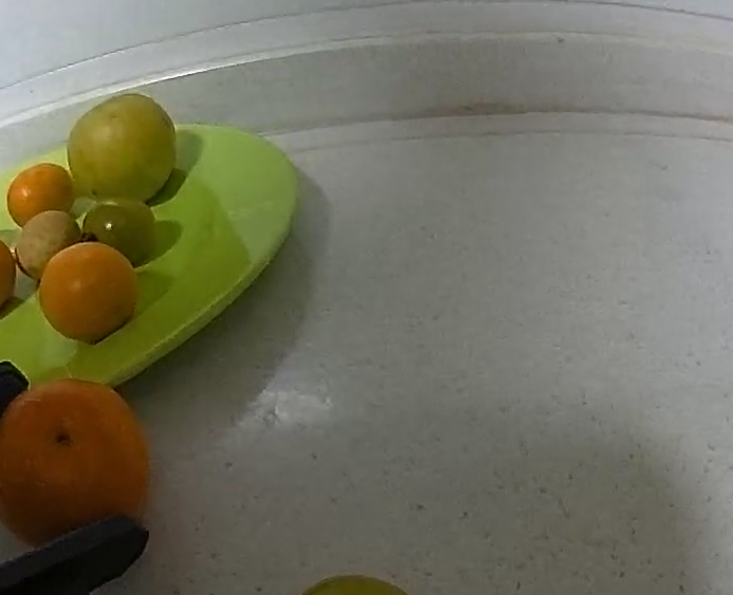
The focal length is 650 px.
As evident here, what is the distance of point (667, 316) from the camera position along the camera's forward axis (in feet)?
0.657

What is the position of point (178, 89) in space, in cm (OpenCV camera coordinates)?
(-9.6, -11.5, 32.6)

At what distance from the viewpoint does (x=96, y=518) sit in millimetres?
128

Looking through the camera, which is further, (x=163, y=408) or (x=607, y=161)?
(x=607, y=161)

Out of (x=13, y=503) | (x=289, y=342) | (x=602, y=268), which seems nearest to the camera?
(x=13, y=503)

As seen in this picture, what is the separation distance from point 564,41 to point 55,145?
27.8 centimetres

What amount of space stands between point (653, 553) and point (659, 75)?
28.8 cm

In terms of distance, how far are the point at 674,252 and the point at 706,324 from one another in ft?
0.144

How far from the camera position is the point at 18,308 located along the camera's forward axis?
0.232 meters

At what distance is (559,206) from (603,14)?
149 millimetres

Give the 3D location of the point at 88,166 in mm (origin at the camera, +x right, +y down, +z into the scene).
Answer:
(-115, -61, 256)

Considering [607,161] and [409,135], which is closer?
[607,161]

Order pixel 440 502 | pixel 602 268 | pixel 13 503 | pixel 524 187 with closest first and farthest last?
pixel 13 503 < pixel 440 502 < pixel 602 268 < pixel 524 187

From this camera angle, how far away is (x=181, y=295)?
203 mm

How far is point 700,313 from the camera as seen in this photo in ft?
0.658

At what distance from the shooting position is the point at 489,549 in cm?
13.8

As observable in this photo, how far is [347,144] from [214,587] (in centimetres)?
23.5

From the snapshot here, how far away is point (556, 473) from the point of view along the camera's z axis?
6.02 inches

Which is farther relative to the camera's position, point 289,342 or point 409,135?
point 409,135

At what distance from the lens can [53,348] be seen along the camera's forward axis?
206 mm

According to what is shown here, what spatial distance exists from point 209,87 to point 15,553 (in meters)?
0.253

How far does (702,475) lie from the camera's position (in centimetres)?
14.9

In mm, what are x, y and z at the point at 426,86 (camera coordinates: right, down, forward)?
(31, -114, 334)
